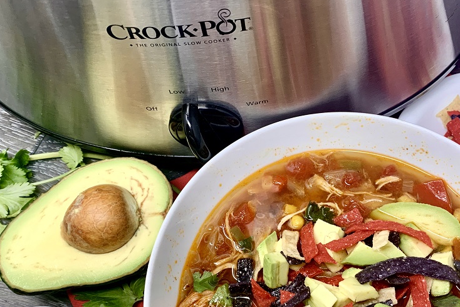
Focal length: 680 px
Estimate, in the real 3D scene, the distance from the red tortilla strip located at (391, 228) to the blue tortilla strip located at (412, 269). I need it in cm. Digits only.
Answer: 2.3
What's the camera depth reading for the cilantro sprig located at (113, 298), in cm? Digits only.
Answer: 36.0
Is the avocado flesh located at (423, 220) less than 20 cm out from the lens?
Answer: no
